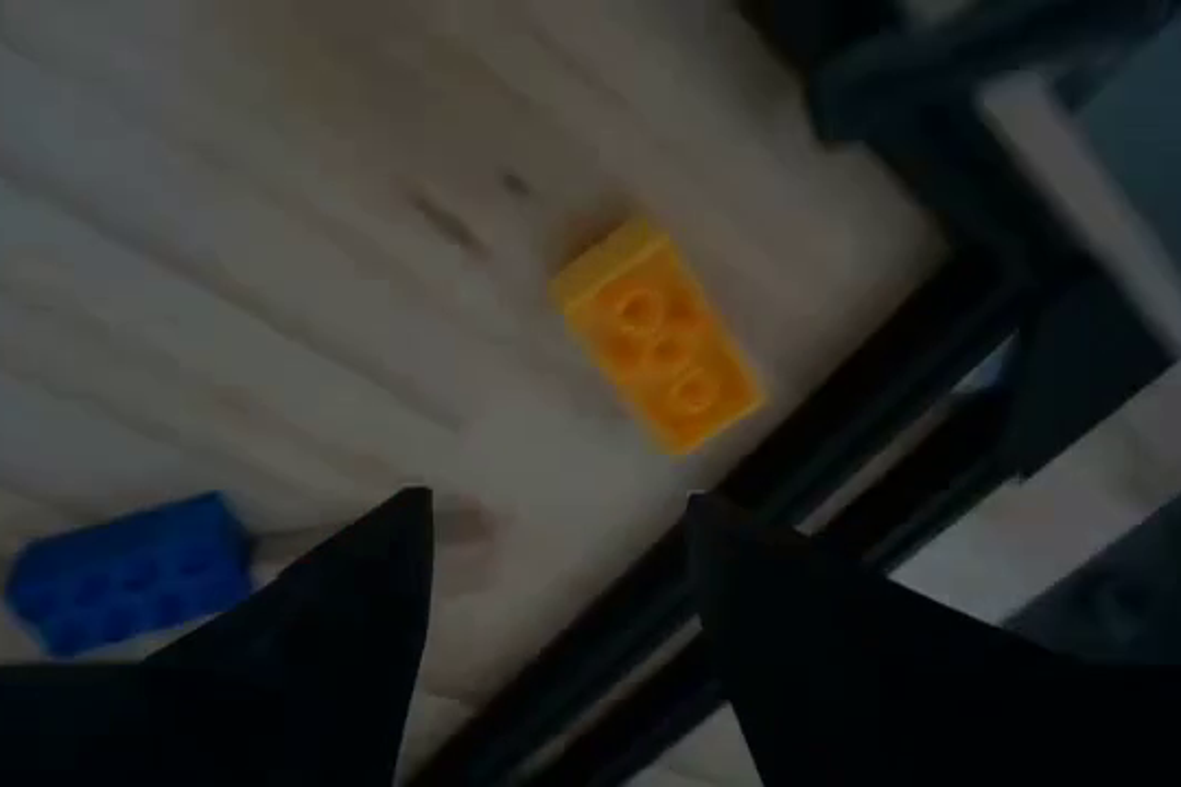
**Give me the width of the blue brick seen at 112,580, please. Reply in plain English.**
The breadth of the blue brick seen at 112,580 is about 3.5 centimetres.

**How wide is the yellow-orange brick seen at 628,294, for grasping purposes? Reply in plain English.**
To fit around the yellow-orange brick seen at 628,294, the fingers should spread 3.2 centimetres.

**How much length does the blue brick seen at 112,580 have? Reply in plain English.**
The longest side of the blue brick seen at 112,580 is approximately 7.0 centimetres.

